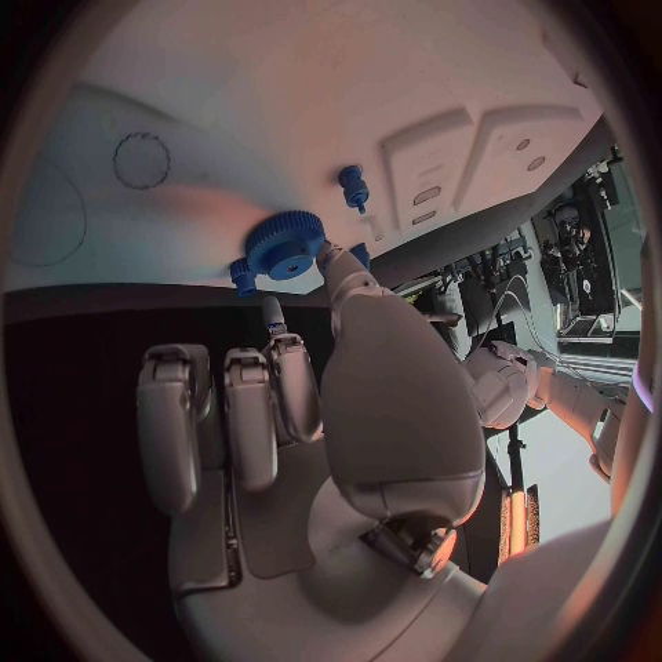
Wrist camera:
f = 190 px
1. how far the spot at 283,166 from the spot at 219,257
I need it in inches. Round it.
Somewhere around 3 inches.
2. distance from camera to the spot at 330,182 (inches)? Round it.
Roughly 4 inches.
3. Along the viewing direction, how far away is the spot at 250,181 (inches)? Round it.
About 3 inches.
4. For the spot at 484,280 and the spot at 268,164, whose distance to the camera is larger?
Looks like the spot at 484,280.
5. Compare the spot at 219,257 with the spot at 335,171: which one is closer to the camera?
The spot at 335,171 is nearer the lens.
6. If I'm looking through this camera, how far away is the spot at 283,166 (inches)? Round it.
Estimated at 3 inches.
